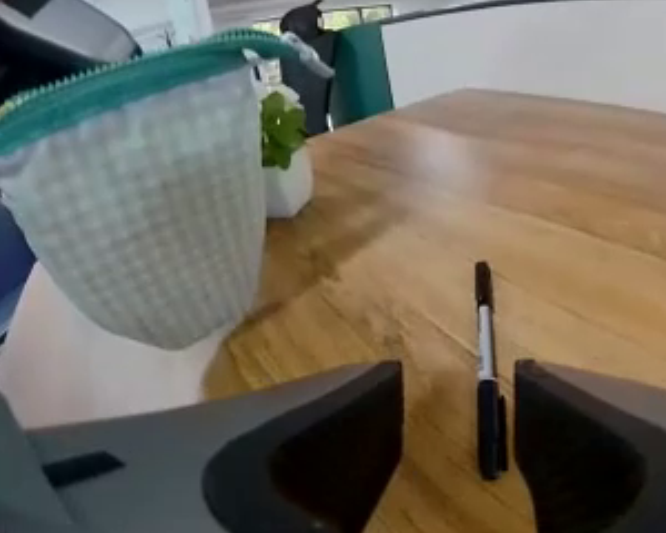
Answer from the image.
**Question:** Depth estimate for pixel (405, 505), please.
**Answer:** 0.143 m.

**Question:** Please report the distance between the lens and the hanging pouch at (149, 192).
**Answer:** 0.164 m.

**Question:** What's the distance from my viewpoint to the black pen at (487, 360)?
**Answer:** 0.175 m.

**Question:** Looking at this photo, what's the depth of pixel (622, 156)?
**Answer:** 0.295 m.

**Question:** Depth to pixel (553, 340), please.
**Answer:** 0.172 m.

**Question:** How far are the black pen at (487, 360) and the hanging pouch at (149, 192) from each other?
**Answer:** 0.194 m.

